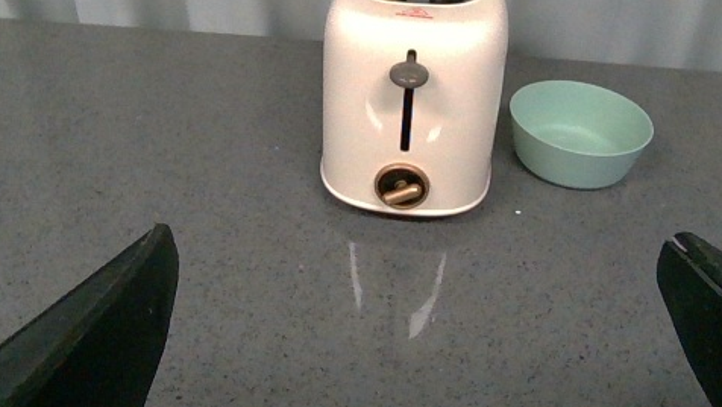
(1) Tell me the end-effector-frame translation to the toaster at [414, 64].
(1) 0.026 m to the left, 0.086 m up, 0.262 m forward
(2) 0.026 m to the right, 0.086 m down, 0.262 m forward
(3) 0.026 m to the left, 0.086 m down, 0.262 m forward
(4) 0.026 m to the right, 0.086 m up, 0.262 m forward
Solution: (2) 0.026 m to the right, 0.086 m down, 0.262 m forward
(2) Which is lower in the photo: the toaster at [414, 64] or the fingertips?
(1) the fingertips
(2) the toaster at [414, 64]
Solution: (1) the fingertips
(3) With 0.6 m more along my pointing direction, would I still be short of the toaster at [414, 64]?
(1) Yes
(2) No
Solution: (2) No
